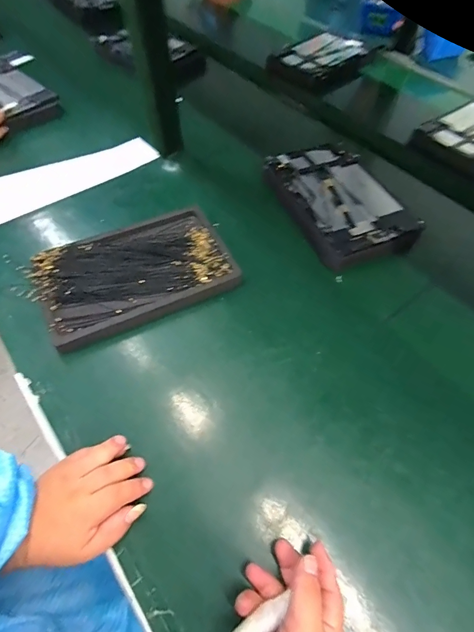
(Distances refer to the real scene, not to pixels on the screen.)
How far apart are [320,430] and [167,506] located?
0.17 m

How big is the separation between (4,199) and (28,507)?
0.51 meters

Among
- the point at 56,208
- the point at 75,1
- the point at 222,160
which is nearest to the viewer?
the point at 56,208

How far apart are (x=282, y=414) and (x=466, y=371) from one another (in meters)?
0.23

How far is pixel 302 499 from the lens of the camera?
34.1cm

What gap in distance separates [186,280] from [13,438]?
1.14 metres

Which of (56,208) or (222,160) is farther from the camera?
(222,160)

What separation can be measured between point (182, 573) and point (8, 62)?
3.403ft

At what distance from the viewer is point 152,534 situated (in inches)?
12.73

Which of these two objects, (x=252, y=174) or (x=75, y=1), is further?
(x=75, y=1)

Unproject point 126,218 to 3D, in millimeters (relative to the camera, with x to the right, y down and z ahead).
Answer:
(-177, -155, 552)

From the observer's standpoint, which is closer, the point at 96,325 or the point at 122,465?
the point at 122,465

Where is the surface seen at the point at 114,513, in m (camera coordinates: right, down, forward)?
(-0.111, 0.179, 0.314)

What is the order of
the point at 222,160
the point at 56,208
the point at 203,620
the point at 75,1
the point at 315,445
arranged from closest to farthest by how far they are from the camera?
the point at 203,620 < the point at 315,445 < the point at 56,208 < the point at 222,160 < the point at 75,1

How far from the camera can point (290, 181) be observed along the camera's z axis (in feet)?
1.87

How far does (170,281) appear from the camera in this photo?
46.2 centimetres

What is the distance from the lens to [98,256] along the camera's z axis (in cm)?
47.7

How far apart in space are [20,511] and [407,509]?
351mm

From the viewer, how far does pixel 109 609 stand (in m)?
0.33

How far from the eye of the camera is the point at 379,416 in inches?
14.99

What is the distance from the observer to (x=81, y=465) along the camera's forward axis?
1.064 feet

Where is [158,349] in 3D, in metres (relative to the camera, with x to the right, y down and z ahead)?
(-0.096, 0.041, 0.422)

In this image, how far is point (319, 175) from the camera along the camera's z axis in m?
0.58
